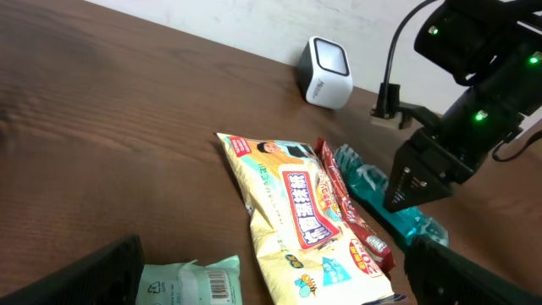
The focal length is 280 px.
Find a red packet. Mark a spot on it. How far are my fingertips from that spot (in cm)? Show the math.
Where the fingertips would meet: pixel (270, 250), depth: about 9.5 cm
Red packet: pixel (375, 246), depth: about 27.8 cm
Ahead = object depth - fingertip depth = 27.8 - 9.5 = 18.3 cm
Right of the fingertips: about 10.5 cm
Down from the fingertips: about 6.1 cm
Straight-line distance = sqrt(ahead^2 + right^2 + down^2) = sqrt(18.3^2 + 10.5^2 + 6.1^2) = 22.0 cm
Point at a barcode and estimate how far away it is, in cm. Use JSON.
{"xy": [217, 275], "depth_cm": 20.8}
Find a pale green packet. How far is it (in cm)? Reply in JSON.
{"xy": [175, 284], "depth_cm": 19.0}
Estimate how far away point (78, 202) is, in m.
0.227
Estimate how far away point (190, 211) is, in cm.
26.2
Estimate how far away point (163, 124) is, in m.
0.329
